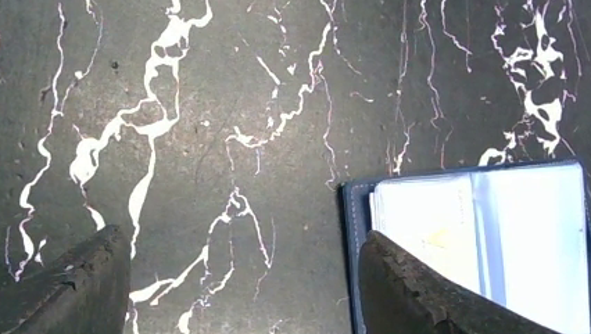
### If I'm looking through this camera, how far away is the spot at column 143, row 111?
26.9 centimeters

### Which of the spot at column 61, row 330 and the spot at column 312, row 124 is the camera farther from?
The spot at column 312, row 124

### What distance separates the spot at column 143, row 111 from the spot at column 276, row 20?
8.1 centimeters

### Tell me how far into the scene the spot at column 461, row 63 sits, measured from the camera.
33.9 centimeters

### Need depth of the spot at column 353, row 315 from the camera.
30.1 centimeters

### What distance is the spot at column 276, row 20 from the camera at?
29.7 centimeters

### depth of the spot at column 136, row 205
26.6 centimeters

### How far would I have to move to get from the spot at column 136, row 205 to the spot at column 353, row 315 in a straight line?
12.0 centimeters

